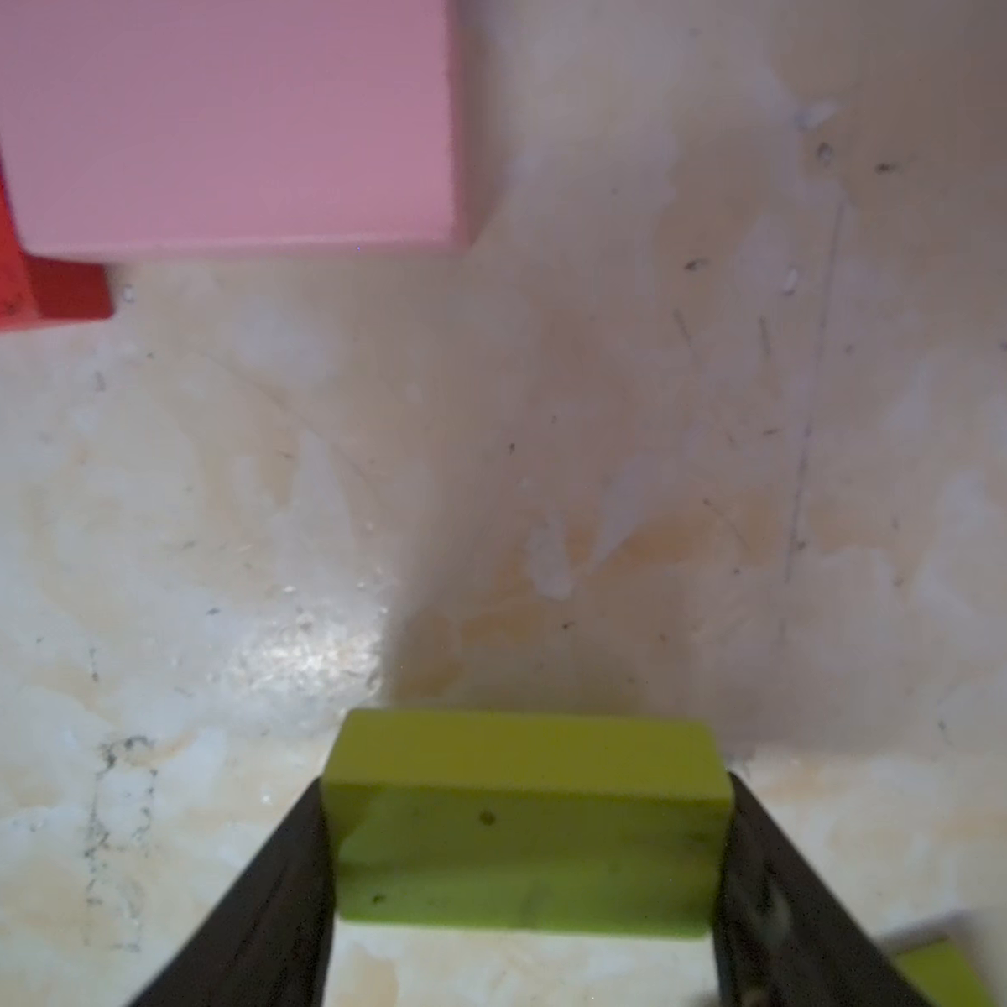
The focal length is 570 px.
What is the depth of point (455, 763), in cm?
8.6
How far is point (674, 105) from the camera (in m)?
0.084
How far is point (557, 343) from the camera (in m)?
0.094
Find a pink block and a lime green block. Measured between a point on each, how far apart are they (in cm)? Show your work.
Pink block: pixel (201, 127), depth ≈ 7.5 cm
Lime green block: pixel (498, 820), depth ≈ 8.5 cm
Offset across the image ≈ 9.9 cm
Depth offset = 8.5 - 7.5 = 1.0 cm
Distance = √(offset across the image² + depth offset²) = √(9.9² + 1.0²) = 10.0 cm
